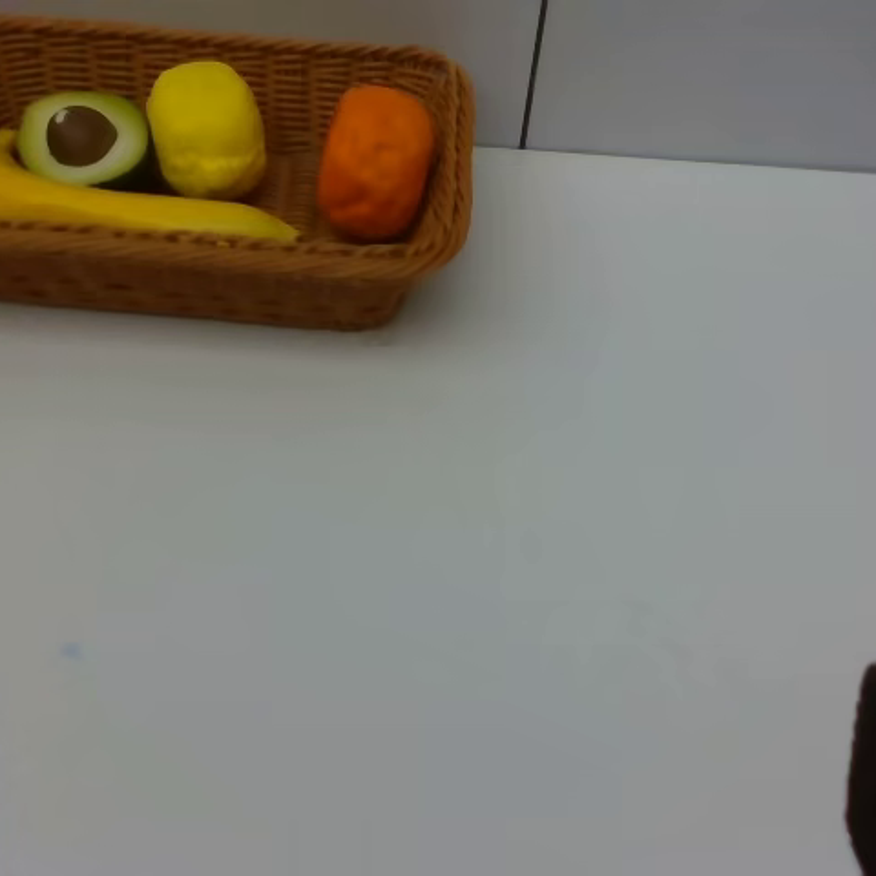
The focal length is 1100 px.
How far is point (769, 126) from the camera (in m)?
0.660
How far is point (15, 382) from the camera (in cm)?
52.4
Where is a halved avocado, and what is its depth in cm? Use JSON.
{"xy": [83, 137], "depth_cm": 55.8}
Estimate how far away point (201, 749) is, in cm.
40.0
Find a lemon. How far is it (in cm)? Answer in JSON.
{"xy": [203, 110], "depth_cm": 55.1}
